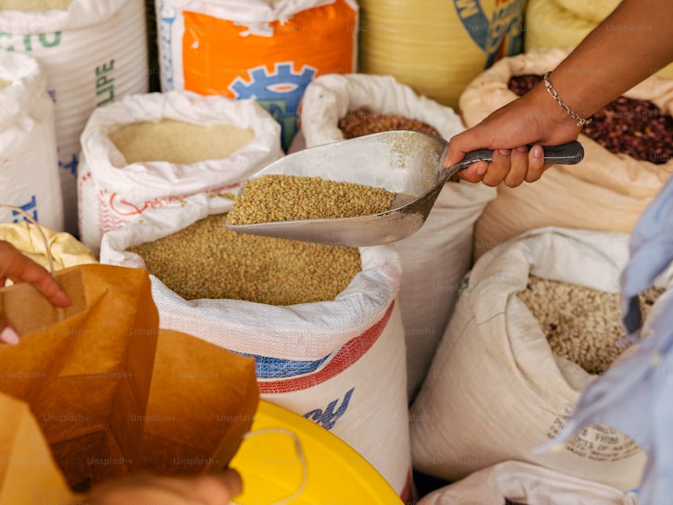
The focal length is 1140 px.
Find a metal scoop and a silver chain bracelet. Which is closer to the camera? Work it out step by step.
Metal scoop: pixel (385, 171), depth ≈ 121.4 cm
Silver chain bracelet: pixel (563, 104), depth ≈ 109.4 cm
Compare the depths: 109.4 < 121.4
Closer to the camera: silver chain bracelet
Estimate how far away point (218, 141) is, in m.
1.444
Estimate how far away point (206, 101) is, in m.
1.489
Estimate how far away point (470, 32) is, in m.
1.570
